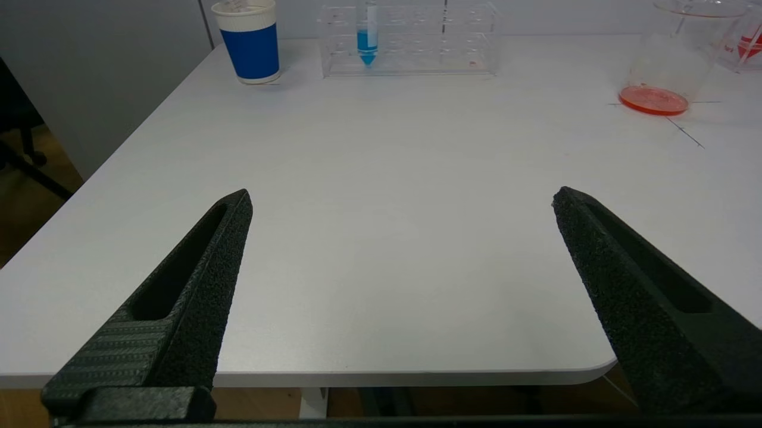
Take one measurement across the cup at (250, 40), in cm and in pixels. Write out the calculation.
True span ≈ 6.7 cm
Edges: (224, 43), (276, 39)
Span in the image = sqrt((276 - 224)^2 + (43 - 39)^2) = 52 px
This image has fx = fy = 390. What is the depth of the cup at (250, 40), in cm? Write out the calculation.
Depth = focal length * true span / span in the image = 390 * 6.7 / 52 = 50.2 cm
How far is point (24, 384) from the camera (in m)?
0.23
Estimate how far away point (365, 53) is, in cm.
53.3
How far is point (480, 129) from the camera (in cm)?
41.7
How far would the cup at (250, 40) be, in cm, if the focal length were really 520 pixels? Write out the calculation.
Depth = focal length * true span / span in the image = 520 * 6.7 / 52 = 67.0 cm
